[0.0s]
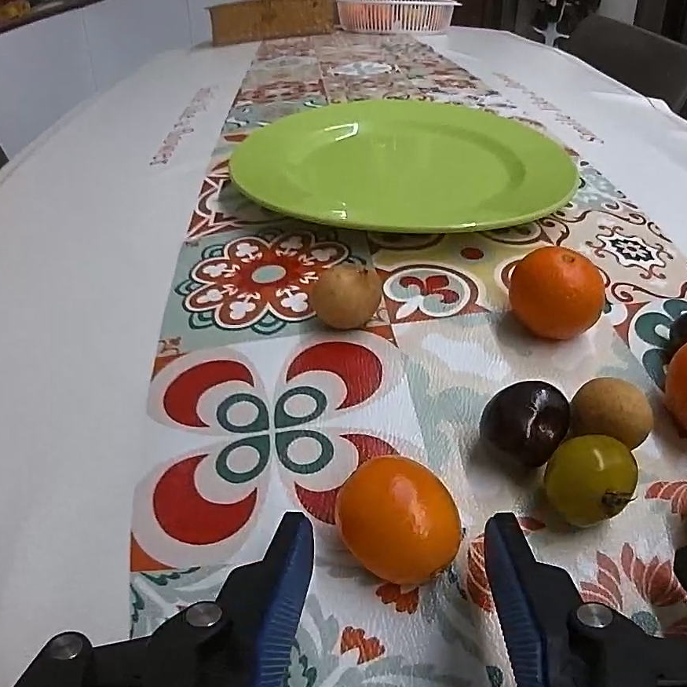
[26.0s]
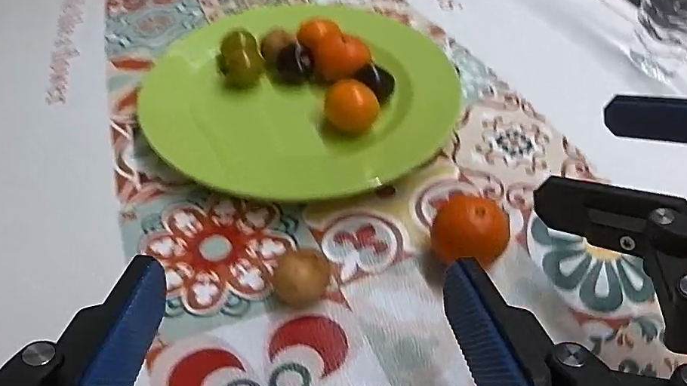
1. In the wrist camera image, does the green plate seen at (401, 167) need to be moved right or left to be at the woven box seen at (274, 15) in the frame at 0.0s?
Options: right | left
left
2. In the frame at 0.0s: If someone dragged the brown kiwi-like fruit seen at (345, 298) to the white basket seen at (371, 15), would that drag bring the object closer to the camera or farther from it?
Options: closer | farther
farther
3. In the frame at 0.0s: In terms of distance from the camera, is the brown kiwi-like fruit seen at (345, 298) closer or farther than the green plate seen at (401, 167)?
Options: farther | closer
closer
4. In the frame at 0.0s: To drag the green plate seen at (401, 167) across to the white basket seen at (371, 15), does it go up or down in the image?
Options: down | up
up
